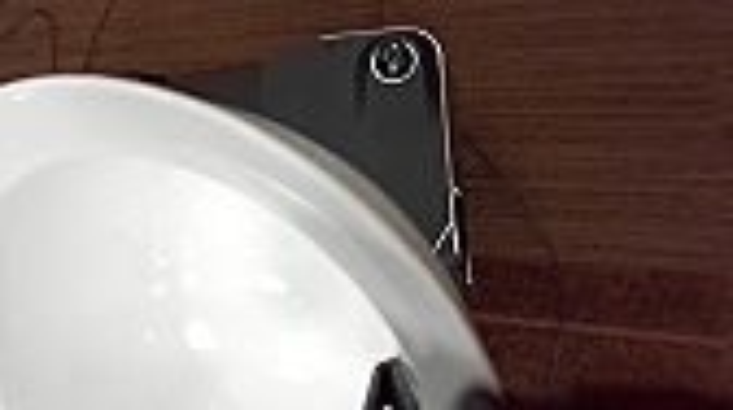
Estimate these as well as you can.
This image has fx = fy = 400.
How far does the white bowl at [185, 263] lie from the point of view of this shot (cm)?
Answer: Approximately 15.1cm.
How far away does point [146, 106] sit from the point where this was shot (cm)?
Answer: It's about 11.4cm away.
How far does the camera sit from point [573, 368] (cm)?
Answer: 67.9cm from the camera.
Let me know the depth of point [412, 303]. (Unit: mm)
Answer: Approximately 110mm.
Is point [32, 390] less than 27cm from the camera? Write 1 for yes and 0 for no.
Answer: 1
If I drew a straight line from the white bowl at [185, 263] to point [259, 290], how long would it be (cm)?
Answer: Close to 3.0cm.
